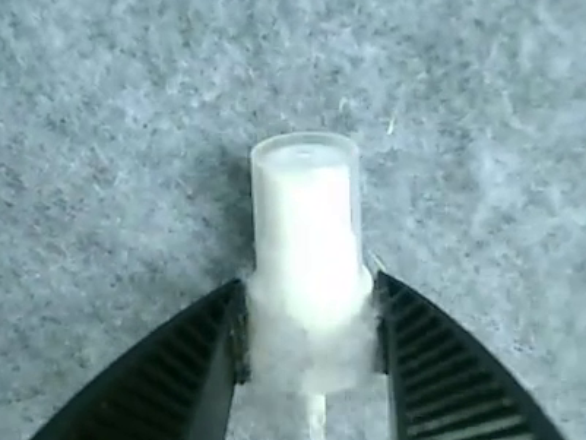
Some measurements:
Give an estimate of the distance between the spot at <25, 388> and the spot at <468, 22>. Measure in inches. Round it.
5 inches
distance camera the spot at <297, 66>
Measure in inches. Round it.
5 inches
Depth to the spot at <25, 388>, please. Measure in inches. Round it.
6 inches
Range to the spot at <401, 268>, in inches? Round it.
6 inches
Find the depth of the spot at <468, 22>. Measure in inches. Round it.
5 inches
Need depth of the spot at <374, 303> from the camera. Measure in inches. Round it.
5 inches
